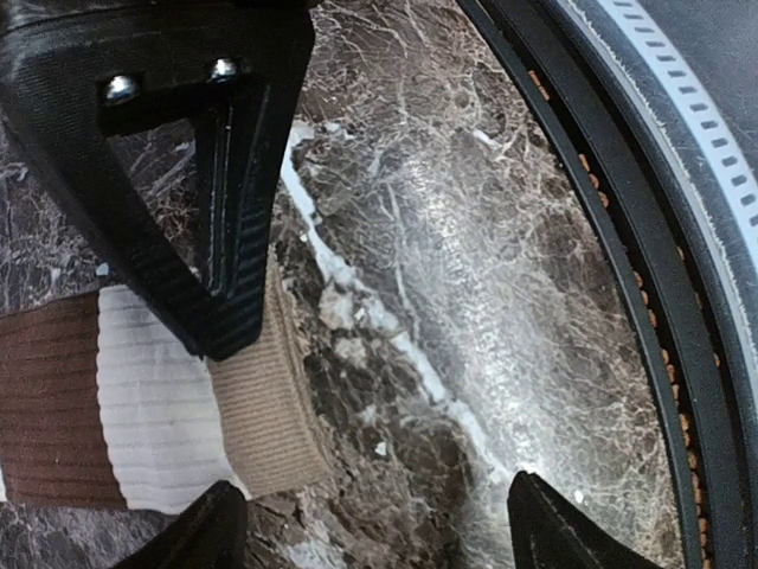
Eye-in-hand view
**What left-right shift would put the TCP in line with the ribbed cream fabric seen at (277,449)?
A. 29 millimetres to the left
B. 29 millimetres to the right**
A

**How far must you still advance to be level with the ribbed cream fabric seen at (277,449) in millimeters?**
19 millimetres

